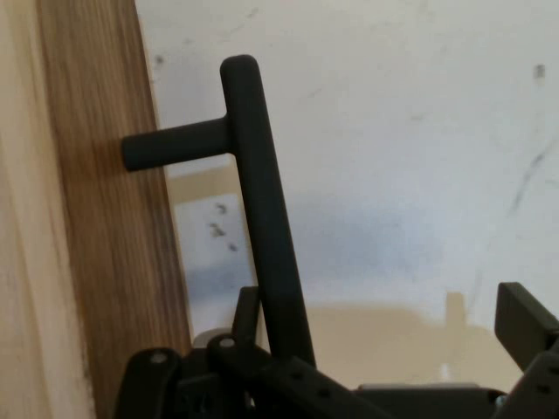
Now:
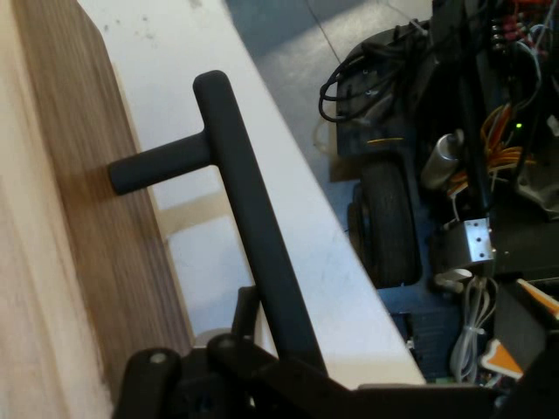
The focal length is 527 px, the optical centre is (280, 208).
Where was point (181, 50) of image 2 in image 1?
out of view
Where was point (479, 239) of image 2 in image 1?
out of view
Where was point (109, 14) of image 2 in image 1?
out of view
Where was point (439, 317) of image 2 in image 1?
out of view
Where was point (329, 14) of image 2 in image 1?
out of view
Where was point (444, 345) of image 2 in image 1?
out of view
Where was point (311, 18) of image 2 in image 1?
out of view
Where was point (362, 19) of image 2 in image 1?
out of view
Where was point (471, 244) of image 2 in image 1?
out of view
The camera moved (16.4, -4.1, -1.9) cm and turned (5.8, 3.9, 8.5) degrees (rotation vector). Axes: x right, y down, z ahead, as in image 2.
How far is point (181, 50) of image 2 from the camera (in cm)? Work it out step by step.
Same point in image 1: out of view, so can't triangulate
Depth by eye ≈ 29.9 cm
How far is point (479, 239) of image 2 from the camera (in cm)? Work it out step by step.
Same point in image 1: out of view, so can't triangulate
Depth by eye ≈ 57.3 cm
